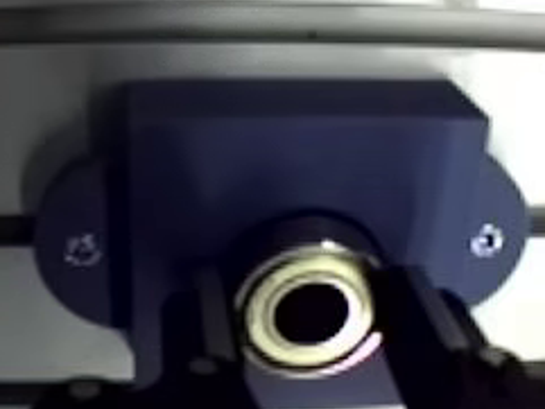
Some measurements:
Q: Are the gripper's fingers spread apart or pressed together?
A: Spread apart
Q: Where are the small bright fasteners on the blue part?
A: There is one on each of the rounded tabs at the left and right sides of the blue part.
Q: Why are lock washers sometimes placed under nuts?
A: They help keep the nut from working loose when the machine vibrates.
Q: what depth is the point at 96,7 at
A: approximately 0.184 m
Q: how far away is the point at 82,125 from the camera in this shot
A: approximately 0.191 m
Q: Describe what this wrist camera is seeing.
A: A dark blue block with a rounded tab on each side fills most of the view, set against a pale grey background with dark horizontal bars. In front of it, two dark gripper fingers reach in from the bottom on either side of a shiny, pale gold ring with a dark centre.
